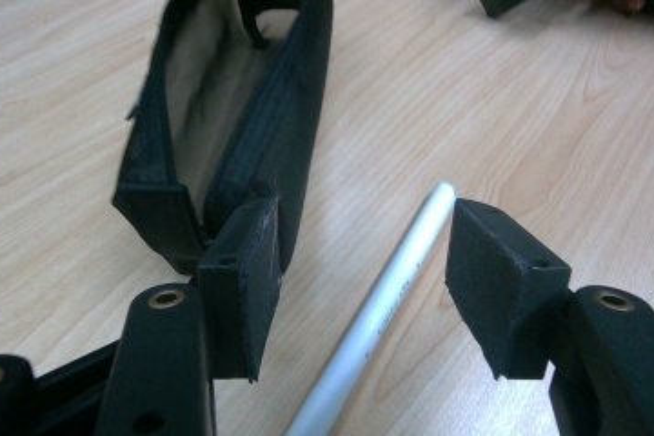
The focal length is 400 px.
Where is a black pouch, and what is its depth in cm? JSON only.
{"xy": [209, 198], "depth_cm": 13.8}
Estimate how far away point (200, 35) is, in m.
0.214
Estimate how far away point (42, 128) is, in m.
0.242
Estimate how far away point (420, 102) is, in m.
0.257
